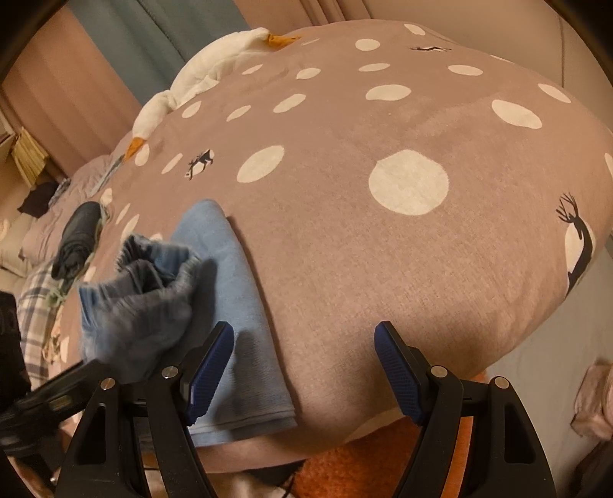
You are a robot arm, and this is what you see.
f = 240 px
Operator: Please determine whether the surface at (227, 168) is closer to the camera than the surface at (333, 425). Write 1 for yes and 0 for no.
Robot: 0
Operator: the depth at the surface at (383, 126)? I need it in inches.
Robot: The surface at (383, 126) sits about 8.3 in away.
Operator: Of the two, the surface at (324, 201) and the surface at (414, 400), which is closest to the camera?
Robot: The closer one is the surface at (414, 400).
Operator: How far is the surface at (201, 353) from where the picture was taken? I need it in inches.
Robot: The depth is 3.3 in.
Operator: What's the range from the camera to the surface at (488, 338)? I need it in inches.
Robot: That's 3.8 in.
